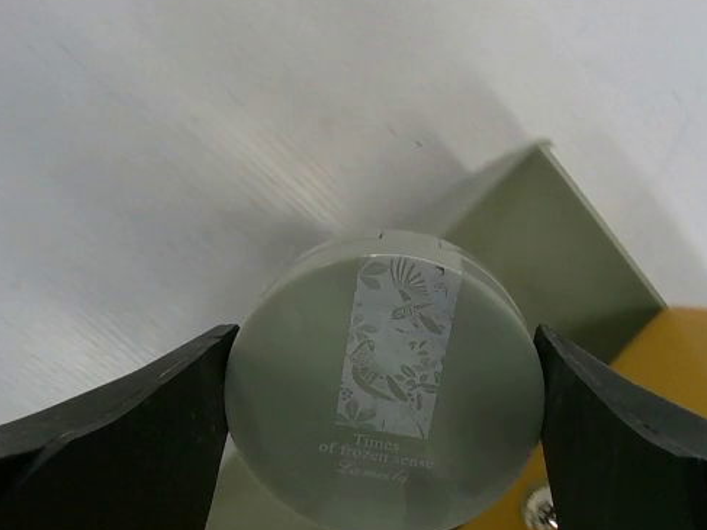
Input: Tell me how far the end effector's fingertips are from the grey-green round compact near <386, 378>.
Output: 22 mm
